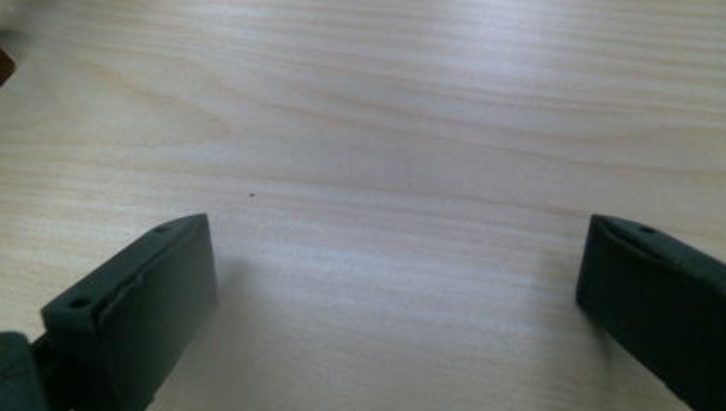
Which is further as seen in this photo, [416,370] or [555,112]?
[555,112]

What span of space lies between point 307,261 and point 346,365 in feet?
0.101

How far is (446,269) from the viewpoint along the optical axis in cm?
10.6

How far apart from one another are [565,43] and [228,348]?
0.508 ft

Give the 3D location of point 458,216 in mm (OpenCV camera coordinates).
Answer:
(29, 3, 111)

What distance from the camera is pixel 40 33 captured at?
0.484 feet

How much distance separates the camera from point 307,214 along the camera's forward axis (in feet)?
0.376

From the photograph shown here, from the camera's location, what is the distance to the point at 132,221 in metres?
0.113

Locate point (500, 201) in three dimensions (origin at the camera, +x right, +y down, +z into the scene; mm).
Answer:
(43, -2, 114)

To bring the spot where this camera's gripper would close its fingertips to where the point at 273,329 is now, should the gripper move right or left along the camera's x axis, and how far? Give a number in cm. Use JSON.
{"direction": "left", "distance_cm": 3.3}

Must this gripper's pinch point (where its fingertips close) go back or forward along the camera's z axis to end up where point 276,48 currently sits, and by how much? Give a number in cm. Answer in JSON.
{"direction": "forward", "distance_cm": 2.6}

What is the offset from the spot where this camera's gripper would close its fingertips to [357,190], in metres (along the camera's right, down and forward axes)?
(-0.010, -0.013, 0.002)

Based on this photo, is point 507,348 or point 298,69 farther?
point 298,69

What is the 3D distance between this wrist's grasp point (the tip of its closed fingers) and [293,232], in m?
0.029

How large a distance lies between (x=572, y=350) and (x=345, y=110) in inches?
3.86

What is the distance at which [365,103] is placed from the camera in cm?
12.8

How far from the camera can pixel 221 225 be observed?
0.371ft

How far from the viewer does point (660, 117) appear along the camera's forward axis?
0.127 metres

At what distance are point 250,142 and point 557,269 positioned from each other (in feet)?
0.339

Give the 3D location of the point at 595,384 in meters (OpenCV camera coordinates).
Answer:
(0.059, 0.045, 0.093)

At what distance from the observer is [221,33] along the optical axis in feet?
0.469

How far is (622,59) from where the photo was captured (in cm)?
13.6

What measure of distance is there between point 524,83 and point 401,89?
47 mm

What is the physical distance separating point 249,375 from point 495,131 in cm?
10.7

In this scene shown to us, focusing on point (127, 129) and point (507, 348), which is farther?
point (127, 129)
